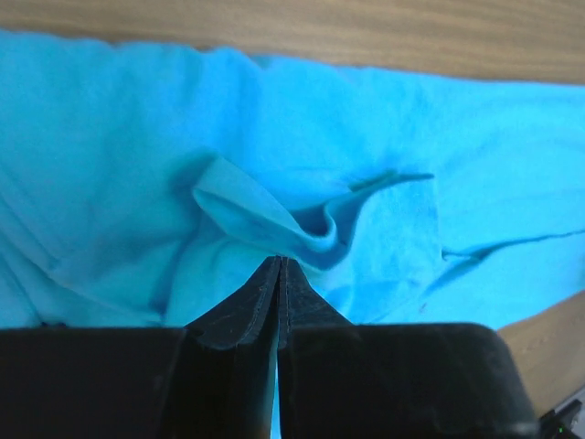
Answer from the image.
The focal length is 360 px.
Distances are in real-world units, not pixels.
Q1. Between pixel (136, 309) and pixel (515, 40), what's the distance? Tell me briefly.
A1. I get 28.3 cm.

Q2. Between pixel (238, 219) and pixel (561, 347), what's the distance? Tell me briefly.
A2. I get 57.0 cm.

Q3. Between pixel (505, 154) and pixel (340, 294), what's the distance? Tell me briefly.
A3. I get 17.0 cm.

